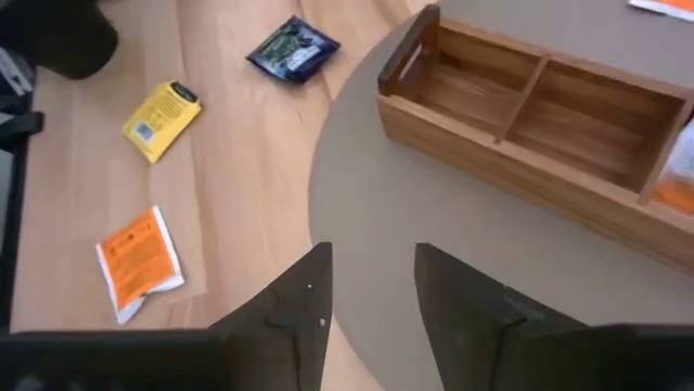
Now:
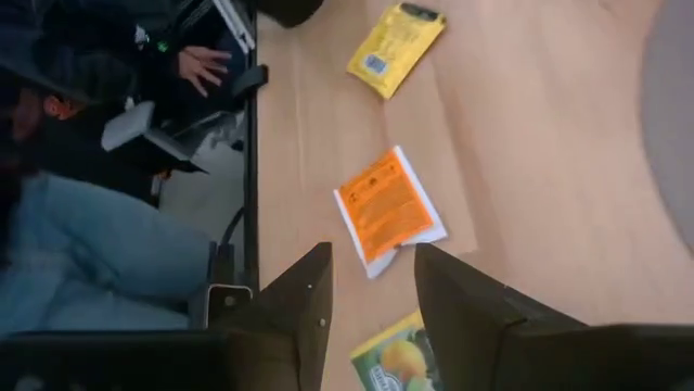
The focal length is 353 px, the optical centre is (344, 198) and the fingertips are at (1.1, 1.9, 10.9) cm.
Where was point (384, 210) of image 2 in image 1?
[137, 262]
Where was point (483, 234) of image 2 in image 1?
[211, 281]
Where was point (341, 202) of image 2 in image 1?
[101, 255]
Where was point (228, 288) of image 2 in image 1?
out of view
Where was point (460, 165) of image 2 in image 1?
[200, 225]
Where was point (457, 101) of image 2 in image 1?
[205, 172]
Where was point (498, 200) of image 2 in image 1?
[223, 253]
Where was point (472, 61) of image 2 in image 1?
[218, 140]
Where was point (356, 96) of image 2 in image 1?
[127, 157]
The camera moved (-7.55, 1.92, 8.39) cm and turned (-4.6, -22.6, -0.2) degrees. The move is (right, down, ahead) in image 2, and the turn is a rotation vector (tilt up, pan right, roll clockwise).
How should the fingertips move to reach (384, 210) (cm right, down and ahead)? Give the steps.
Match in image 1: (137, 262)
Lens distortion: small
Corrected for the turn = (137, 262) rotated by (4.6, 22.6, 0.2) degrees = (297, 226)
Shift in x = 297 − 384 = -87 px
Pixels from centre = 297 − 344 = -47 px
Depth = (focal length × move right − pixels from centre × move ahead) ÷ shift = (353 × (-7.55) − (-47) × 8.39) ÷ (-87) = (-2665.15 − (-394.33)) ÷ (-87) = -2270.82 ÷ (-87) = 26.1 cm
Right of the camera = (x − centre x) × depth ÷ focal length = (384 − 344) × 26.1 ÷ 353 = 3.0 cm
Down from the camera = (y − centre y) × depth ÷ focal length = (210 − 198) × 26.1 ÷ 353 = 0.9 cm
Offset = (right, down, depth) − fingertips = (3.0, 0.9, 26.1) − (1.1, 1.9, 10.9) = (1.9, -1.0, 15.2) cm
Between the fingers? no
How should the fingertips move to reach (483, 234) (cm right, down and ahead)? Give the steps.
Match in image 1: (211, 281)
Lens distortion: small
Corrected for the turn = (211, 281) rotated by (4.6, 22.6, 0.2) degrees = (357, 247)
Shift in x = 357 − 483 = -126 px
Pixels from centre = 357 − 344 = 13 px
Depth = (focal length × move right − pixels from centre × move ahead) ÷ shift = (353 × (-7.55) − 13 × 8.39) ÷ (-126) = (-2665.15 − 109.07) ÷ (-126) = -2774.22 ÷ (-126) = 22.0 cm
Right of the camera = (x − centre x) × depth ÷ focal length = (483 − 344) × 22.0 ÷ 353 = 8.7 cm
Down from the camera = (y − centre y) × depth ÷ focal length = (234 − 198) × 22.0 ÷ 353 = 2.2 cm
Offset = (right, down, depth) − fingertips = (8.7, 2.2, 22.0) − (1.1, 1.9, 10.9) = (7.6, 0.3, 11.1) cm
Between the fingers? no
